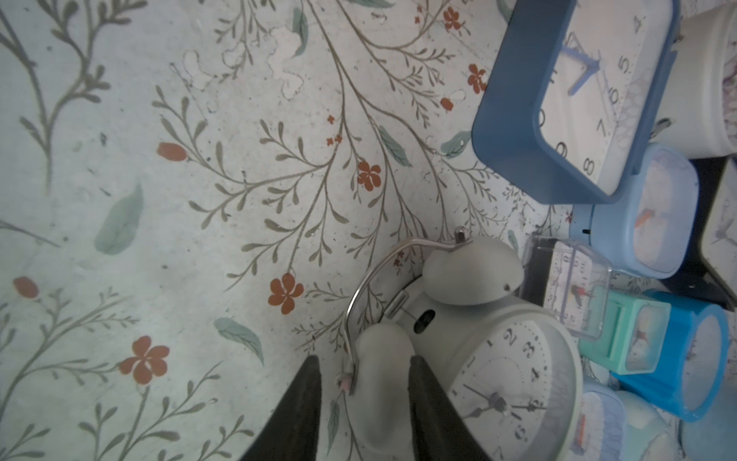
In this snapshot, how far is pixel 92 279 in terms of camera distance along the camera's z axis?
0.105 metres

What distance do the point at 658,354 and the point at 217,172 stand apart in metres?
0.366

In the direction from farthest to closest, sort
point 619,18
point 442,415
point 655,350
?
point 655,350
point 619,18
point 442,415

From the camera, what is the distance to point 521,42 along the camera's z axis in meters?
0.159

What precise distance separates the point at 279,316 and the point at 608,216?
0.239 meters

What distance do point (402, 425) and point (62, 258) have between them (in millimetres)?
148

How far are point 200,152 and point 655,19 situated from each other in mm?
308

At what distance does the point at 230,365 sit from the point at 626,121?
11.32 inches

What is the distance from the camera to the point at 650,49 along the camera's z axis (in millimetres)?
183

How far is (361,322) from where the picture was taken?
150 mm

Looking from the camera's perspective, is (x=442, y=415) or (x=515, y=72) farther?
(x=515, y=72)

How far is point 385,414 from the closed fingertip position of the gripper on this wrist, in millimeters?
23

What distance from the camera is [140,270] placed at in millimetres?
111

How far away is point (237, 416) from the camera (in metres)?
0.130

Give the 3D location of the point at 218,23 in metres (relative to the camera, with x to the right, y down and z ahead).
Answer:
(-0.065, -0.084, 0.114)

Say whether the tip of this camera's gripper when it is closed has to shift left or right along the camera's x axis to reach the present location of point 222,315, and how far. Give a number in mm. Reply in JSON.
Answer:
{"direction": "left", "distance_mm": 69}

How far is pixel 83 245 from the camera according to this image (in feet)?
0.339

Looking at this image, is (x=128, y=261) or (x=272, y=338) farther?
(x=272, y=338)

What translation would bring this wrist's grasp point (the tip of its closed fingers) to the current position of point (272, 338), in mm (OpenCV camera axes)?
(-49, 3, 38)

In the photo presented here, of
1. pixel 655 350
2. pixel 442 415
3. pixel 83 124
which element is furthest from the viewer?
pixel 655 350

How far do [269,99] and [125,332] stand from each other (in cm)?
11.5

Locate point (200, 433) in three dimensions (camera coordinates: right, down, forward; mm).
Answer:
(-80, 93, 125)

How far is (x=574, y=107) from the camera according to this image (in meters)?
0.165

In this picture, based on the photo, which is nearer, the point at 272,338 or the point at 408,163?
the point at 272,338

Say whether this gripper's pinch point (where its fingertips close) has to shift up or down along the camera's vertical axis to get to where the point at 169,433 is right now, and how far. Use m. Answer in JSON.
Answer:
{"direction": "down", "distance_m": 0.039}

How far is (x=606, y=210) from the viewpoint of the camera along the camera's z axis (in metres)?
0.193

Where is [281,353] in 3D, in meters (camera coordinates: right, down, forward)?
(-0.044, 0.062, 0.135)
